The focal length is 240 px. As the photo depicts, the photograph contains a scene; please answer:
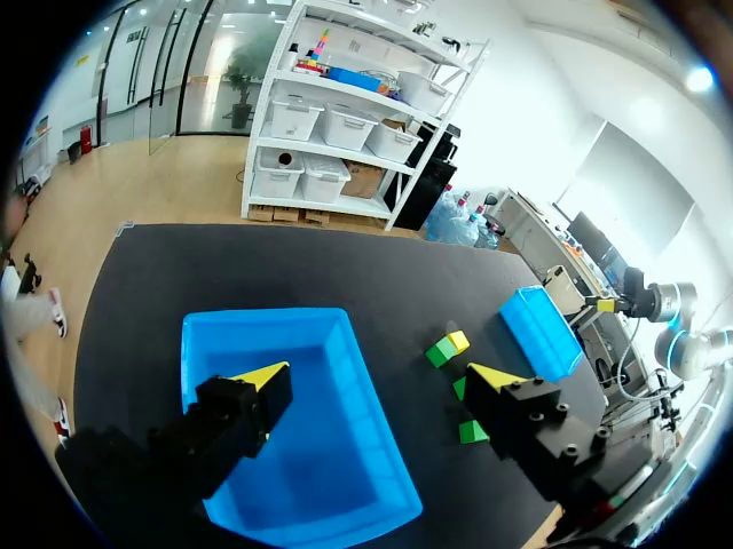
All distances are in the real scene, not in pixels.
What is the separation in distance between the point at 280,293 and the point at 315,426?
18.2cm

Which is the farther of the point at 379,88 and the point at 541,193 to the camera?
the point at 541,193

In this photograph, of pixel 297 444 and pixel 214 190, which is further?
pixel 214 190

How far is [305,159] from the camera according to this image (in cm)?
138.8

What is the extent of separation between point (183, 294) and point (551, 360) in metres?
0.644

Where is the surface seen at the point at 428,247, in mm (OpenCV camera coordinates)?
(121, -75, 556)

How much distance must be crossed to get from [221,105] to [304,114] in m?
1.846

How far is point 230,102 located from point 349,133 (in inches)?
74.98

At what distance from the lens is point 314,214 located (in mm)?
1578

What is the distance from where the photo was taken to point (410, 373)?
31.3 centimetres

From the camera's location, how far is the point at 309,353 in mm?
275

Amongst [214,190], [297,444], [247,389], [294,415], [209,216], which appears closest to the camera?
[247,389]

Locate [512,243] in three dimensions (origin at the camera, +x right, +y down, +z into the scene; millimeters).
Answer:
(1813, -491, 2855)

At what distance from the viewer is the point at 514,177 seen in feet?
7.985

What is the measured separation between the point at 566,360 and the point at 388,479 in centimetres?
55.3

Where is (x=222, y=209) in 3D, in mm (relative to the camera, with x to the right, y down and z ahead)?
(-1016, -458, 1302)

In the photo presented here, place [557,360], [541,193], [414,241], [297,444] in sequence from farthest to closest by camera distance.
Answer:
[541,193]
[414,241]
[557,360]
[297,444]

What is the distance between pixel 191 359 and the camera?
6.49 inches

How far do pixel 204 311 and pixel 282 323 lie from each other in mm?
128

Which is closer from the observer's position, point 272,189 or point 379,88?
point 379,88

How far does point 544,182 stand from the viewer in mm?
2576

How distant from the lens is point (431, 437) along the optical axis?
0.256m

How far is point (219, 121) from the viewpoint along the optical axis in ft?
6.074
